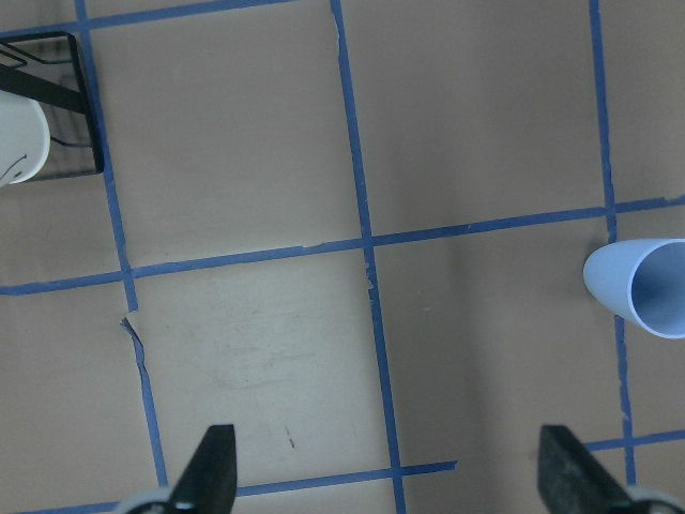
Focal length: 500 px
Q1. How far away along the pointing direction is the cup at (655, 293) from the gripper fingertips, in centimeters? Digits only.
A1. 30.4

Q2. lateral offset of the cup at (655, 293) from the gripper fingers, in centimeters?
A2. right 27.4

